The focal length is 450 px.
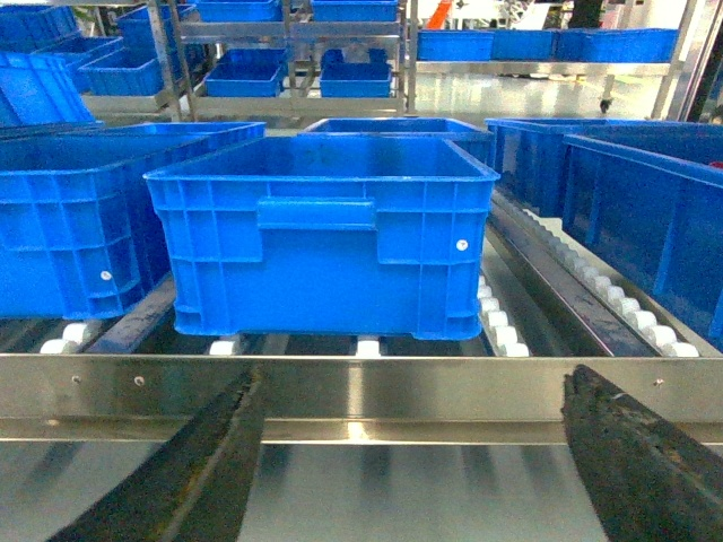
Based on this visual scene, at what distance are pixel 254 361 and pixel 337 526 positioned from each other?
38.4cm

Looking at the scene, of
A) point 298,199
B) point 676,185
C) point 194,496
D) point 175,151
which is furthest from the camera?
point 175,151

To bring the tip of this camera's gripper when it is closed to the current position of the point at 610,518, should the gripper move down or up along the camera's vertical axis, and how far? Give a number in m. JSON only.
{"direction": "down", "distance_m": 0.021}

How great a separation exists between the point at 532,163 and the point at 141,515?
3.128 feet

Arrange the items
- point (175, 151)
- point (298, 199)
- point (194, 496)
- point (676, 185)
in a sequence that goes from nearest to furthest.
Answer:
point (194, 496)
point (298, 199)
point (676, 185)
point (175, 151)

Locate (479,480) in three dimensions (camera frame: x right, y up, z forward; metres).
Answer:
(0.176, -0.314, 0.706)

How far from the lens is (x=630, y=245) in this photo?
0.603 metres

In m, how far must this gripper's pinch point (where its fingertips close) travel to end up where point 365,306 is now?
0.338

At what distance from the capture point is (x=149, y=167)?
1.771ft

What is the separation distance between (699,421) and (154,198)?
0.543 metres

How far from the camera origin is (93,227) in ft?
1.494

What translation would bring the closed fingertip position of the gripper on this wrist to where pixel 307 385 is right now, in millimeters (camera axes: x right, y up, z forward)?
(-61, -70, 297)

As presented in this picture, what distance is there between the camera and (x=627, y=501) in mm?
77

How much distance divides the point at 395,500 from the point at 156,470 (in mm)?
682

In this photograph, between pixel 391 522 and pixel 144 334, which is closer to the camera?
pixel 144 334

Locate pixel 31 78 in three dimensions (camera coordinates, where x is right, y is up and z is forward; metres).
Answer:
(-0.752, 0.455, 1.010)

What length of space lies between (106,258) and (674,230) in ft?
2.021

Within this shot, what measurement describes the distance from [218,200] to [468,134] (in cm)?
55.0

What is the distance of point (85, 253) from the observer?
0.464 meters

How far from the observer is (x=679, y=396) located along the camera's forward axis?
40.7cm

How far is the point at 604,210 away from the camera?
672 mm

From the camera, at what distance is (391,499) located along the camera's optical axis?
677mm

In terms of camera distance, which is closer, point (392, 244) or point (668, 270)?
point (392, 244)

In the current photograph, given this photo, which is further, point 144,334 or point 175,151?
point 175,151

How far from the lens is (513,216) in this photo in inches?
35.91

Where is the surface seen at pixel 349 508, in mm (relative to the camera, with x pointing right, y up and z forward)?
(-26, -337, 664)

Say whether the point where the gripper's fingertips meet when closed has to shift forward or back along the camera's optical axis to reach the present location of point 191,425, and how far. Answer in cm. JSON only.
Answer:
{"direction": "back", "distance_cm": 2.3}
